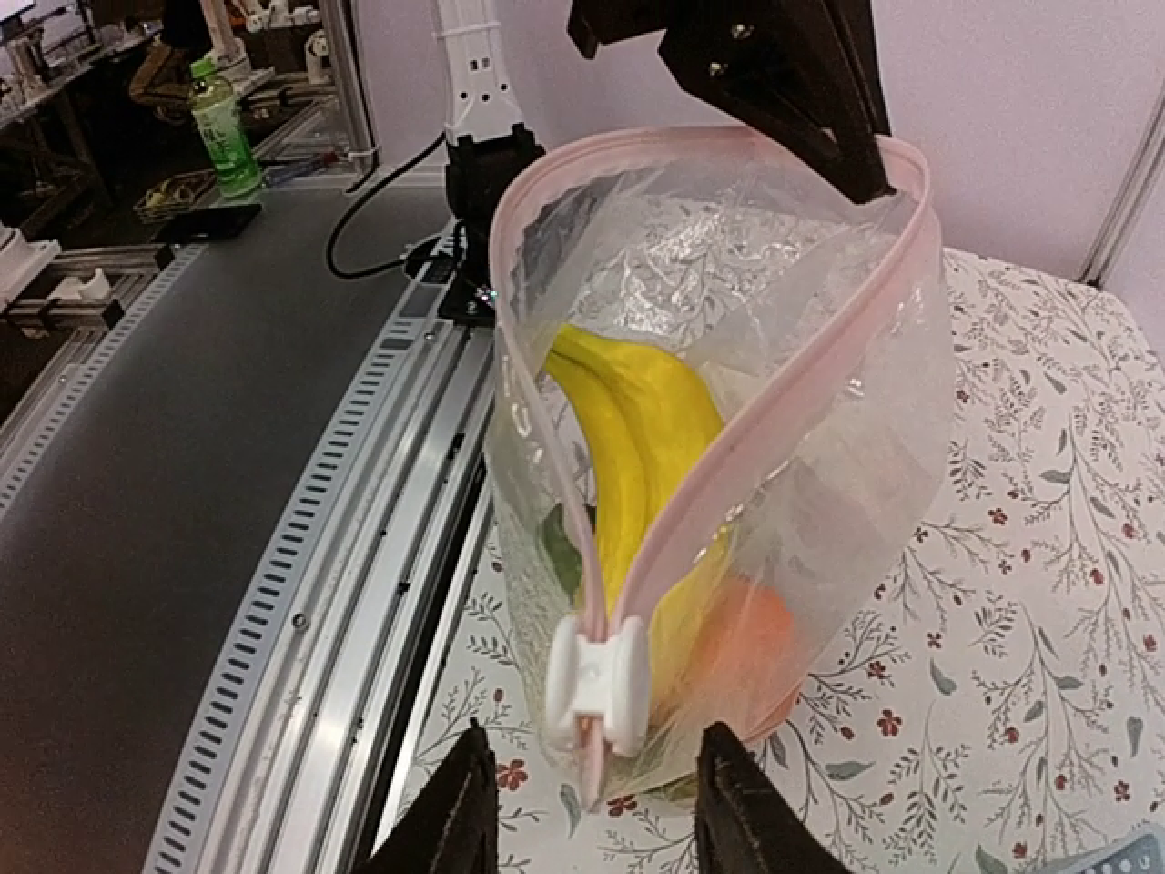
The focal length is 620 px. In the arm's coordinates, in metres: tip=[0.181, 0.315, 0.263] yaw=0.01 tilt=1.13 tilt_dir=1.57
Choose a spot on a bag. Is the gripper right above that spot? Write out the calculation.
Bag: pixel (698, 244)
Where the gripper would land: (595, 831)
Gap right in the image ≈ 0.042 m
Gap up in the image ≈ 0.167 m
Image right, in the arm's axes = (cos(yaw), sin(yaw)) = (cos(0.01), sin(0.01)) = (1.000, 0.010)
Image up, in the arm's axes = (-sin(yaw), cos(yaw)) = (-0.010, 1.000)
Move = gap right × image right + gap up × image up = 0.042 × (1.000, 0.010) + 0.167 × (-0.010, 1.000) = (0.040, 0.167) m
New position = tip + move = (0.181, 0.315) + (0.040, 0.167) = (0.221, 0.482) m
Distance to move = √(0.040² + 0.167²) = 0.172 m
Lined up (within 0.02 m)? 0.172 ≥ 0.02, so no
